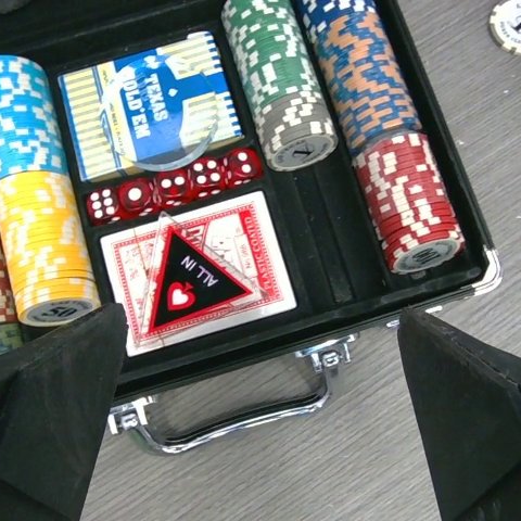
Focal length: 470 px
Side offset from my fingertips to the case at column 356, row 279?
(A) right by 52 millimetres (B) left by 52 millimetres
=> A
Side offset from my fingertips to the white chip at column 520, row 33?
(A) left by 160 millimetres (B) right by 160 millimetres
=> B
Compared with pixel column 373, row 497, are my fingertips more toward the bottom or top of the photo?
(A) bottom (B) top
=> B
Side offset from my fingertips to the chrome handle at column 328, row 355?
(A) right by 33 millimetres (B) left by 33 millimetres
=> A
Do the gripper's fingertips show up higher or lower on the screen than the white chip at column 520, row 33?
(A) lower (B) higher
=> A
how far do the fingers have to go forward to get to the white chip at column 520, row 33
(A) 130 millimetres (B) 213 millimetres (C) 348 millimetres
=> B
